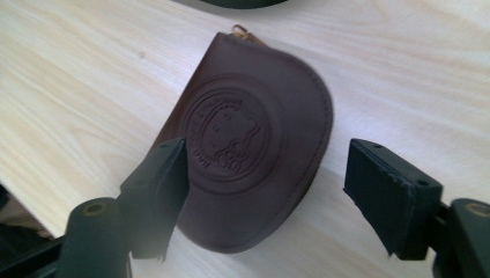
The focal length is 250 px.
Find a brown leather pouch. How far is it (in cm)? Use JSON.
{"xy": [251, 117], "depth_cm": 12.6}
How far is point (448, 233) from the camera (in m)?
0.062
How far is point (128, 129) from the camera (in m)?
0.185
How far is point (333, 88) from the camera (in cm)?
15.0
